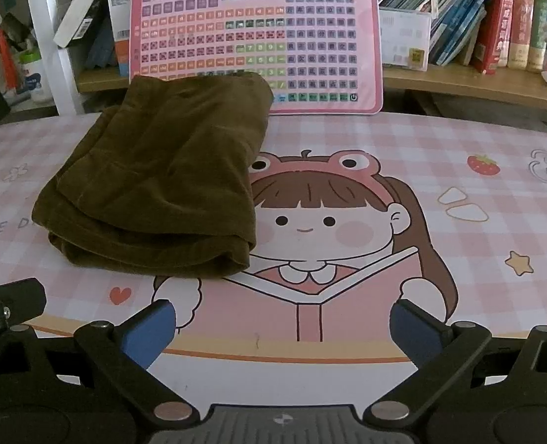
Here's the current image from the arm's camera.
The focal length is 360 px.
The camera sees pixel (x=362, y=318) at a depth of 21.7 centimeters.
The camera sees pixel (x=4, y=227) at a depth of 29.9 centimeters.
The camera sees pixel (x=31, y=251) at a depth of 27.3 centimeters.
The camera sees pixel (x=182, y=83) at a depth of 35.9 centimeters.
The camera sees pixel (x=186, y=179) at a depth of 25.0 centimeters.
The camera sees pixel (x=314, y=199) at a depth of 30.6 centimeters.
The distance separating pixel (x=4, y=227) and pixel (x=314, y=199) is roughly 30.5 centimeters.
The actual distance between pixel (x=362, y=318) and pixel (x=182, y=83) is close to 29.0 centimeters.
